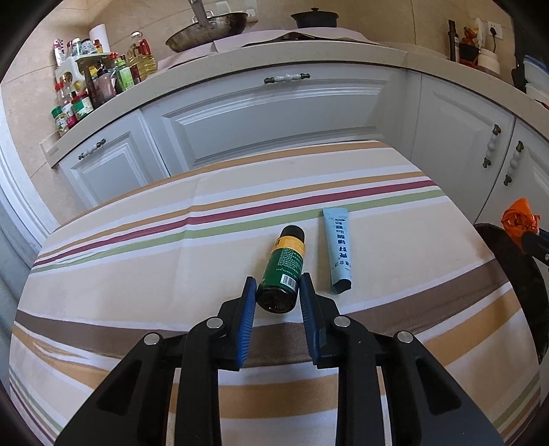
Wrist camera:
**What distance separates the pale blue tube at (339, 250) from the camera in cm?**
14

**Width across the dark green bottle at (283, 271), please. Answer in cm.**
2

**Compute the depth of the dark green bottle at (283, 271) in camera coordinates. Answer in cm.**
12

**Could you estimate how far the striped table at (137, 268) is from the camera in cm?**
18

